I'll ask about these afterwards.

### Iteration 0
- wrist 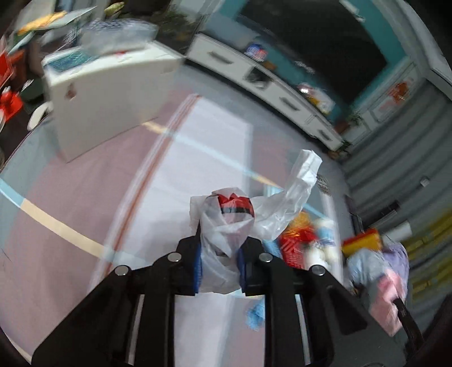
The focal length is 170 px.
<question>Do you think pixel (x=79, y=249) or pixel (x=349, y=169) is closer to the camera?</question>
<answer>pixel (x=79, y=249)</answer>
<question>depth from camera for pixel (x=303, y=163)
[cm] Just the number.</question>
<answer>12.6</answer>
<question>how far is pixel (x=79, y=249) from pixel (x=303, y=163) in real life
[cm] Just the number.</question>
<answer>23.1</answer>

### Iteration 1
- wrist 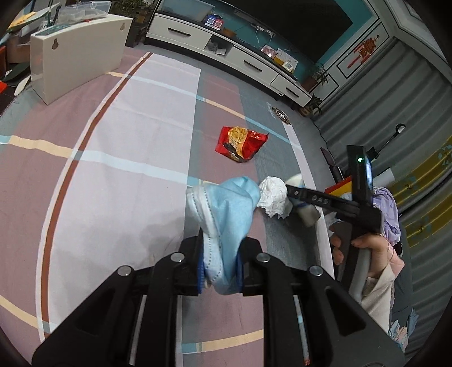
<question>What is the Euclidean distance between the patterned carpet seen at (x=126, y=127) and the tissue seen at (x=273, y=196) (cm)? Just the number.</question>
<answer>23.1</answer>
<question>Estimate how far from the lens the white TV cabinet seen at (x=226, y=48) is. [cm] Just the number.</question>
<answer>138.2</answer>

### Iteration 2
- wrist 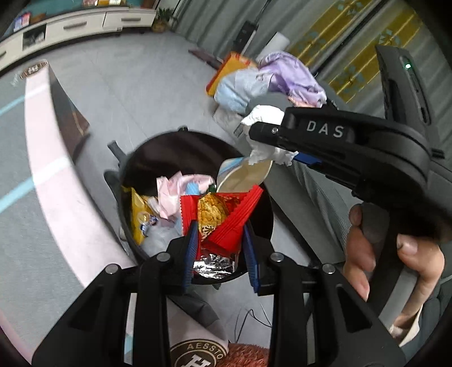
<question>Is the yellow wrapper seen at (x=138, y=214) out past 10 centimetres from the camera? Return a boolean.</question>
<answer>true</answer>
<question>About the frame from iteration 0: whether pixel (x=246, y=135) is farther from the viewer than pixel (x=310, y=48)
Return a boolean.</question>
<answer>false</answer>
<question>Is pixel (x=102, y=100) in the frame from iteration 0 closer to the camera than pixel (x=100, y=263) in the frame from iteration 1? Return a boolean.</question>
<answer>false</answer>
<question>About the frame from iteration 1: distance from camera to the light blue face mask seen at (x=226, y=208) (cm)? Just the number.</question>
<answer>9.3</answer>
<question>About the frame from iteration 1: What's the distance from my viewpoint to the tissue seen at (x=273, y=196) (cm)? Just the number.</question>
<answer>23.7</answer>
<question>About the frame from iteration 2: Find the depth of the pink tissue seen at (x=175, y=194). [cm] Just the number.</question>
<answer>25.4</answer>
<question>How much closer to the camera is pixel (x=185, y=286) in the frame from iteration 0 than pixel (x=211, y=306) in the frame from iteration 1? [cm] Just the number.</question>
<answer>9.1</answer>
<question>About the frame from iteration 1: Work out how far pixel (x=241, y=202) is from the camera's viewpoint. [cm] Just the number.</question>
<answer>9.5</answer>
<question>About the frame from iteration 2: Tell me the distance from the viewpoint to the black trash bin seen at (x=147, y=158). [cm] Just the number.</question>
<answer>23.0</answer>
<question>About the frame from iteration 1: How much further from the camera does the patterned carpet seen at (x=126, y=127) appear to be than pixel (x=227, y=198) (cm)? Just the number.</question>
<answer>11.4</answer>
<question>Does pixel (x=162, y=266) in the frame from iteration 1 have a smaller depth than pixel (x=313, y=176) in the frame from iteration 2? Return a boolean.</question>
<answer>true</answer>
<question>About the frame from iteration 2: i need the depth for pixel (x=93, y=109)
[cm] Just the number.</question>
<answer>62.9</answer>
